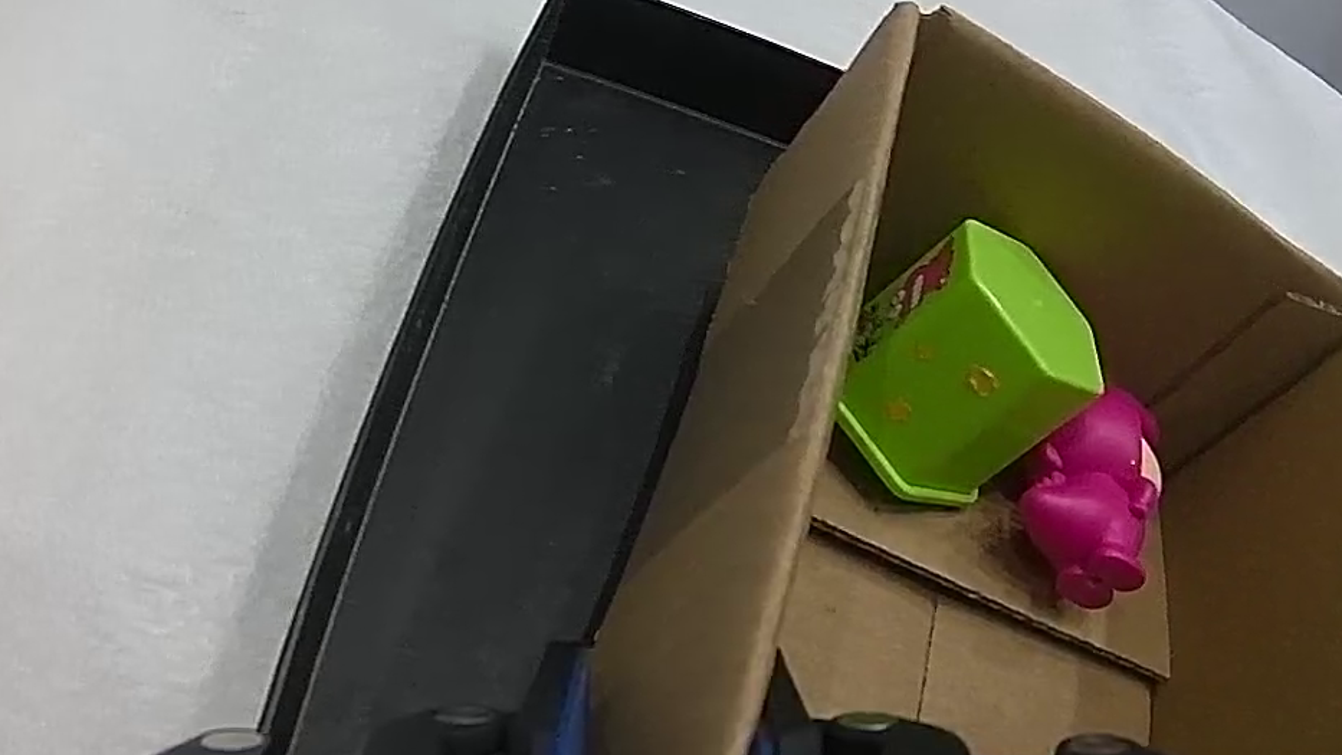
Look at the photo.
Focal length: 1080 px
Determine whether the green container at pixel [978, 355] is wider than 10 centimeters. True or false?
False.

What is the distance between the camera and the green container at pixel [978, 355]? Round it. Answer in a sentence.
The camera is separated from the green container at pixel [978, 355] by 0.23 meters.

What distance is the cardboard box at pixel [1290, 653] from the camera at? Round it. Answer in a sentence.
From the lens, the cardboard box at pixel [1290, 653] is about 0.22 meters away.

